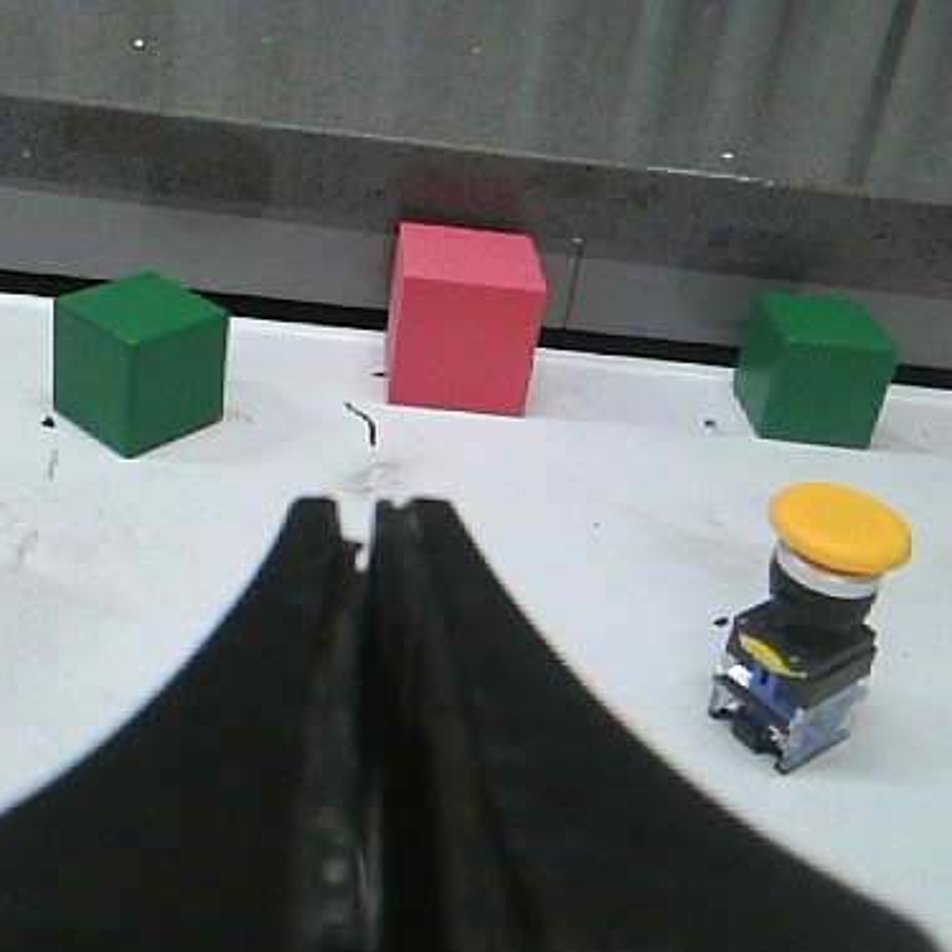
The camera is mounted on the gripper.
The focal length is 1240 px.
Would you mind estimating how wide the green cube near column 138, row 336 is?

0.064 m

